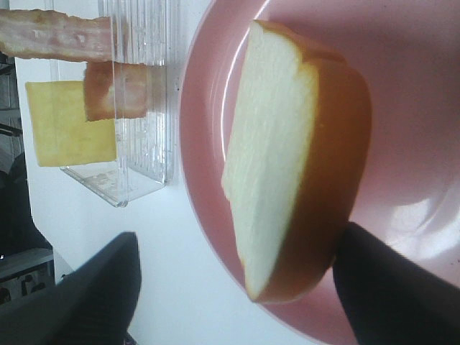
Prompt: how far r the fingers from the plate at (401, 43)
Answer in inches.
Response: 4.8 in.

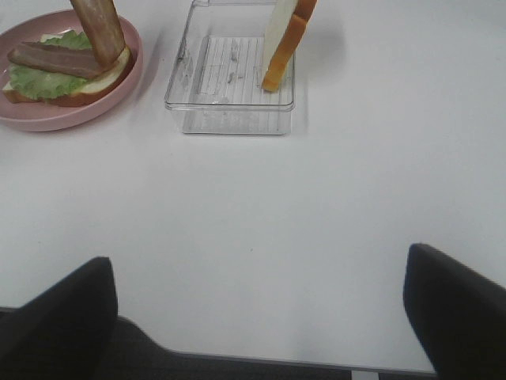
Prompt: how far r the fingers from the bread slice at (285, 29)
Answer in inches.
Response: 12.7 in.

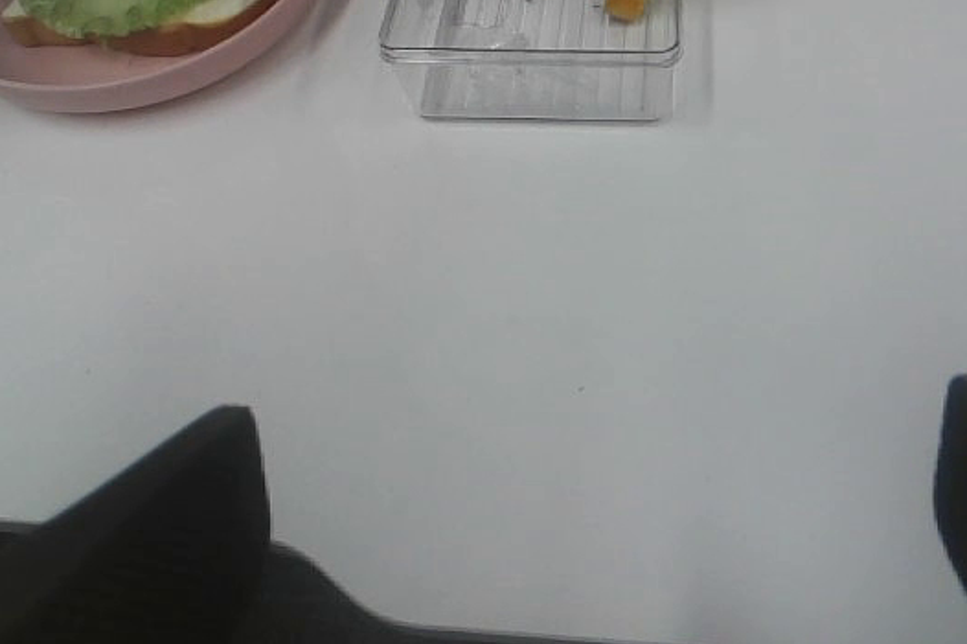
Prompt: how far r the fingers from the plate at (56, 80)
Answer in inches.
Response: 16.8 in.

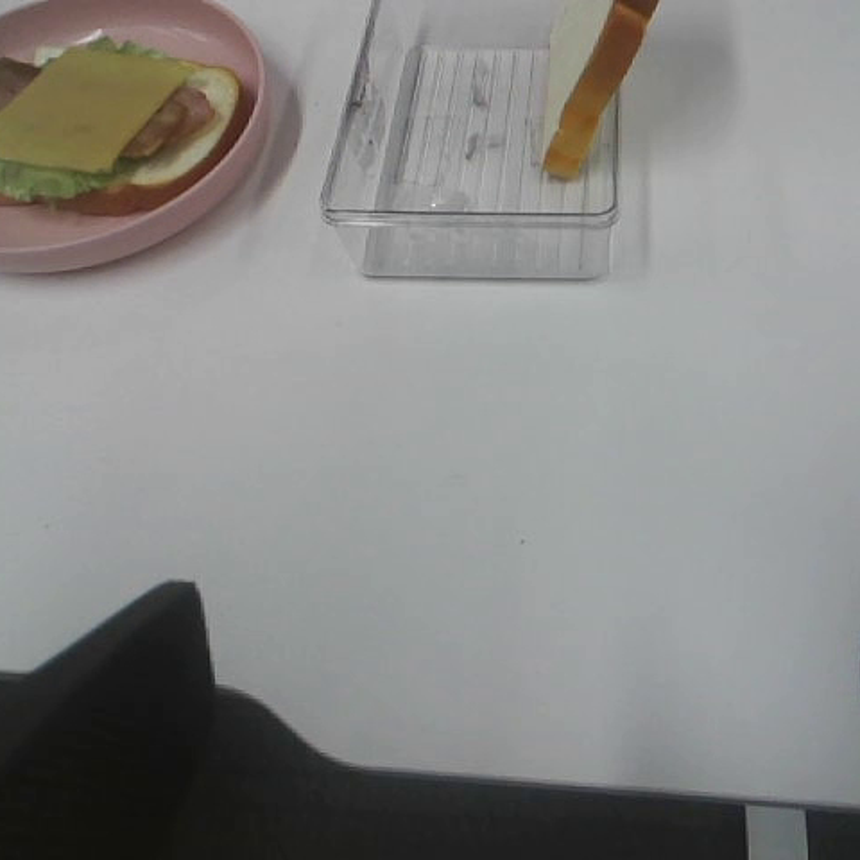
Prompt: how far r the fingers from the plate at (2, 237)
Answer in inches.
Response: 17.0 in.

